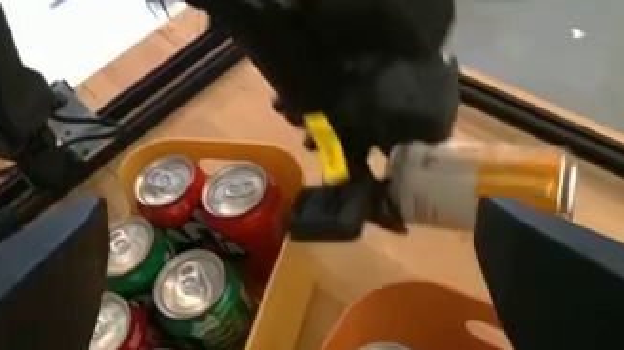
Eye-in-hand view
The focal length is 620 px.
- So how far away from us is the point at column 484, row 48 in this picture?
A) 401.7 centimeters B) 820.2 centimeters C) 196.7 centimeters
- C
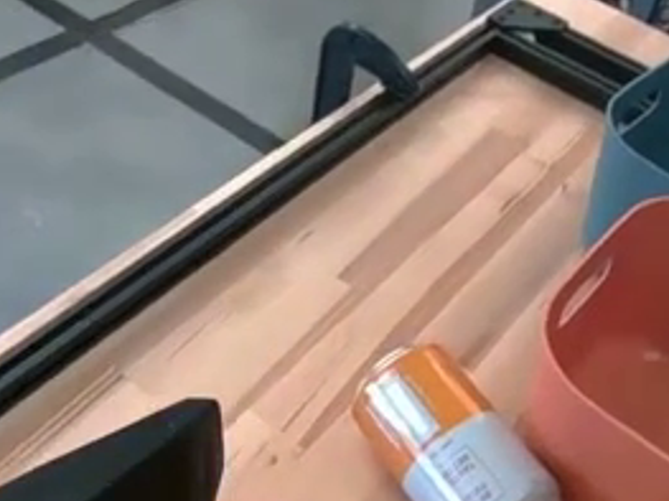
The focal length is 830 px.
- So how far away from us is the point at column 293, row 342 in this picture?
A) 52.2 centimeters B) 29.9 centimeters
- A
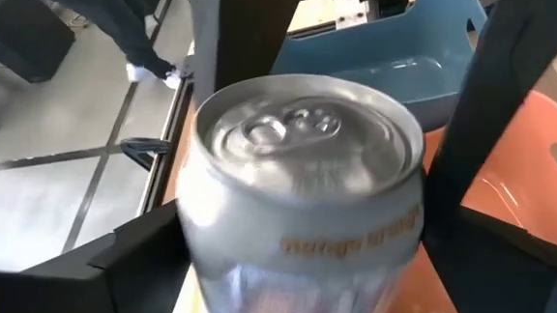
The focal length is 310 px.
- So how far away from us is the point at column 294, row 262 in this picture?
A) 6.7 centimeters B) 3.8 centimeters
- A
